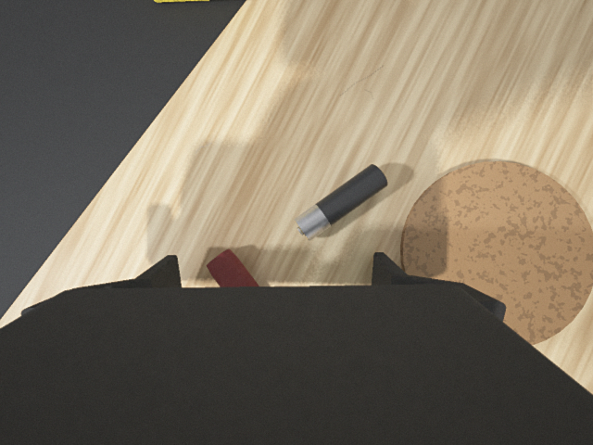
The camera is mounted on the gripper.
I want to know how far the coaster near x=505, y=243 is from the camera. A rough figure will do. 13 centimeters
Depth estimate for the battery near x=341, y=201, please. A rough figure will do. 12 centimeters
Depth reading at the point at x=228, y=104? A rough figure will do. 15 centimeters
